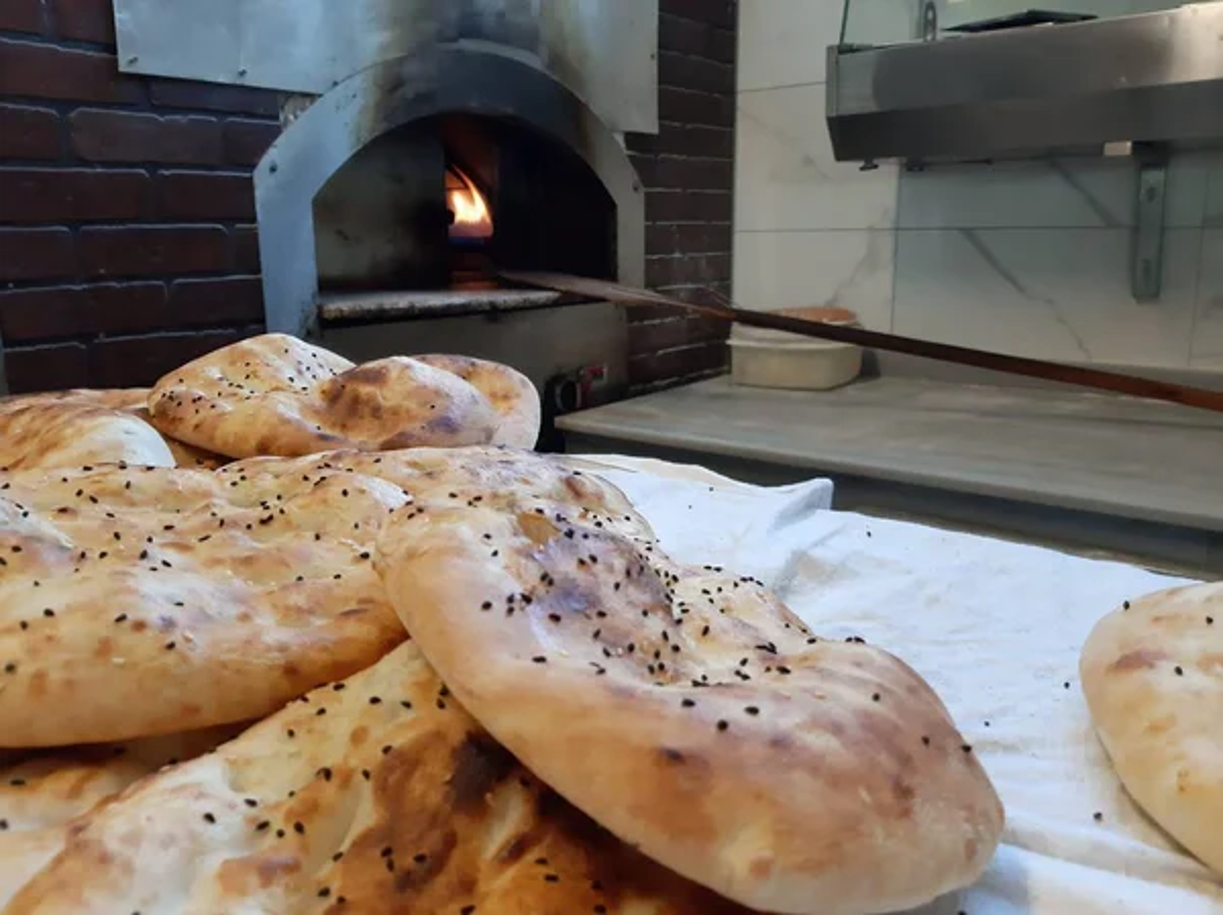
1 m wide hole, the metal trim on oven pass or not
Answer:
yes
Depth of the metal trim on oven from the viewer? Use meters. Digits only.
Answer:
3.10
